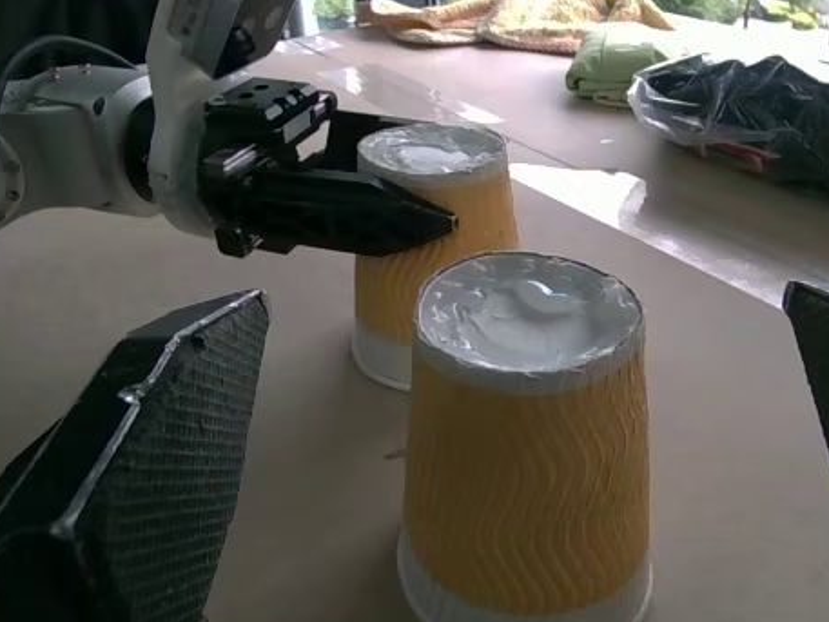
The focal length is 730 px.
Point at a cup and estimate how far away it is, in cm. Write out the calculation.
Pixel: (525, 555)
Edges: (407, 458), (646, 458)
Span in the image = 646 − 407 = 239 px
Real span ≈ 5.8 cm
Distance from the camera = focal length × real span / span in the image = 730 × 5.8 / 239 = 17.7 cm
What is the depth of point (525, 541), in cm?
16.3
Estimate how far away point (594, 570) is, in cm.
16.9
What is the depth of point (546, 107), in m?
0.542
